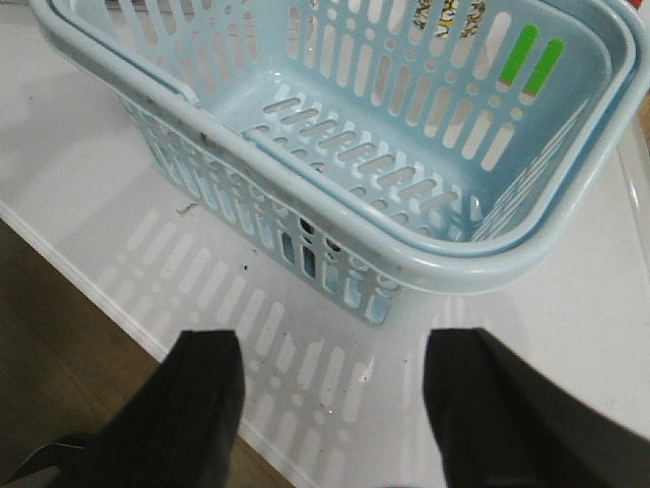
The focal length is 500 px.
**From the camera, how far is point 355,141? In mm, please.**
459 mm.

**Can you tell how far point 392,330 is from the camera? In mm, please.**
It's 380 mm away.

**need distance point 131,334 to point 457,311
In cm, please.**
I'd say 25.0 cm.

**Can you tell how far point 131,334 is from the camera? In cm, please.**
Its depth is about 37.4 cm.

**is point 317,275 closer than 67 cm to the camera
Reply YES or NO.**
YES

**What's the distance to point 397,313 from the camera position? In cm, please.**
About 32.8 cm.

